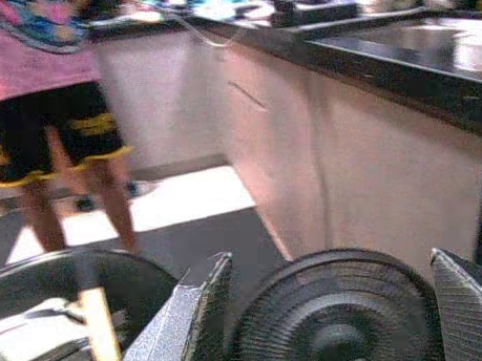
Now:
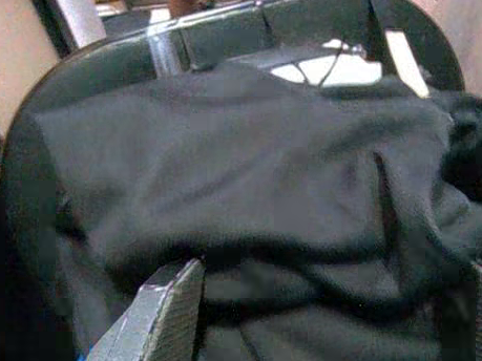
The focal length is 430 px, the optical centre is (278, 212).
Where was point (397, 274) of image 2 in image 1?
out of view
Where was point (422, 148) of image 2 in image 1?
out of view
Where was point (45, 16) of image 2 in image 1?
out of view
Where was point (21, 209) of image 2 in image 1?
out of view
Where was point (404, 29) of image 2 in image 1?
[107, 283]
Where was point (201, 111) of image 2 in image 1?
out of view
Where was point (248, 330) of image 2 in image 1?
out of view
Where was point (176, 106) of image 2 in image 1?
out of view
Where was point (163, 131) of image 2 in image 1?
out of view
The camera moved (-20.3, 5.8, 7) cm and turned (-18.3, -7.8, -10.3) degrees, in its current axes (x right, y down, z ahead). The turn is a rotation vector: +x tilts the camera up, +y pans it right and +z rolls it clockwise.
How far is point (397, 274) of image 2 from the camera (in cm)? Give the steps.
In image 1: out of view, so can't triangulate
Depth ≈ 10.7 cm
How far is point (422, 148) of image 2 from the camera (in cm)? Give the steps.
In image 1: out of view, so can't triangulate
Depth ≈ 11.8 cm
